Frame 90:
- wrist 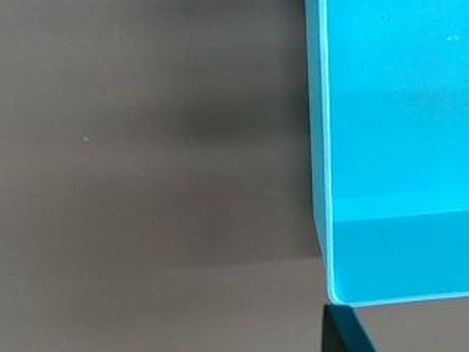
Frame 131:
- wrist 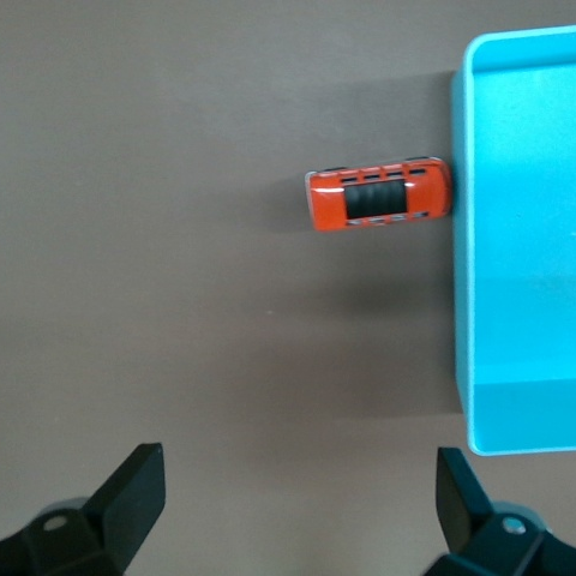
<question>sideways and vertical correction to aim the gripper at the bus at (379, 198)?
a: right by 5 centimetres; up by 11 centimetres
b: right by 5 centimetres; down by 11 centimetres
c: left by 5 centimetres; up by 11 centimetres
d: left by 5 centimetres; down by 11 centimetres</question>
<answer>a: right by 5 centimetres; up by 11 centimetres</answer>
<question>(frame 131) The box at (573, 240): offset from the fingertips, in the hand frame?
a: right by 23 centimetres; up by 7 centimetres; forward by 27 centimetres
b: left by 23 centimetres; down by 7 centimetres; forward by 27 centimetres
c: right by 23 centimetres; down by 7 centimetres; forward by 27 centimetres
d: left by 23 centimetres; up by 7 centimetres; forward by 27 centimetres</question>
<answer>a: right by 23 centimetres; up by 7 centimetres; forward by 27 centimetres</answer>
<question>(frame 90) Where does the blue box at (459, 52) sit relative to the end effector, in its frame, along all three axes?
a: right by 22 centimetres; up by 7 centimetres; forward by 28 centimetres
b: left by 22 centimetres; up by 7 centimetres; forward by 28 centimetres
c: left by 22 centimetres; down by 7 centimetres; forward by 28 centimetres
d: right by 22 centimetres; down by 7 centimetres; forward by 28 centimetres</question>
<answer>a: right by 22 centimetres; up by 7 centimetres; forward by 28 centimetres</answer>
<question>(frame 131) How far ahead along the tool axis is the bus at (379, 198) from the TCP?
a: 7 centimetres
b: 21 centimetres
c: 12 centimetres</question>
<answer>b: 21 centimetres</answer>
